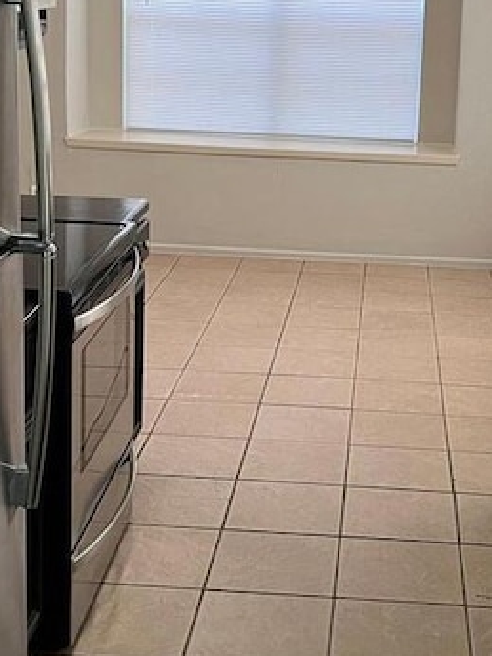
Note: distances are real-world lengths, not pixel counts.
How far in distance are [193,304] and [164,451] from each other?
6.09 feet

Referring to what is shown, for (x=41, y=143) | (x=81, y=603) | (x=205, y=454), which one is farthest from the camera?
(x=205, y=454)

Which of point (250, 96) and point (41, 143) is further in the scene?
point (250, 96)

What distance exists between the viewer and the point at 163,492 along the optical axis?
3888 mm

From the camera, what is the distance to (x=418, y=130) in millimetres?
6819

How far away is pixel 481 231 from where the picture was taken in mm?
6691

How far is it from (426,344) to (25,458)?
11.7 ft

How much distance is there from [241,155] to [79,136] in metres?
0.94

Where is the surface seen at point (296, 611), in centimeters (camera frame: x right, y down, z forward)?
(14, 73, 321)

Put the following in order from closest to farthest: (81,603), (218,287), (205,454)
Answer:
(81,603), (205,454), (218,287)

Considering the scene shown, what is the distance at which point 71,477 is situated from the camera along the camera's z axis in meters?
2.88

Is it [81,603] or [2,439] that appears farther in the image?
[81,603]

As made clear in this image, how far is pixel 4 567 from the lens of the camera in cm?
199

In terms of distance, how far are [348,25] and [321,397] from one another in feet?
9.13

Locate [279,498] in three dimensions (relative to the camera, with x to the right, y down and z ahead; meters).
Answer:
(0.11, 0.53, 3.86)

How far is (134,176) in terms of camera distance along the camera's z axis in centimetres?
683

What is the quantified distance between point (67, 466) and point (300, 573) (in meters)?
0.87

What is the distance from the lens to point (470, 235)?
22.0 ft

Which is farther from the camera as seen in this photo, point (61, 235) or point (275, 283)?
point (275, 283)

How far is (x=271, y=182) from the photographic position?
22.1 ft

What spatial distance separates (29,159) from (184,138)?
88.3 inches

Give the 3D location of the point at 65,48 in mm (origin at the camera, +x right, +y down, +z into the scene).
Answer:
(-983, -1529, 6561)

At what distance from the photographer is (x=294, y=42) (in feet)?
22.1
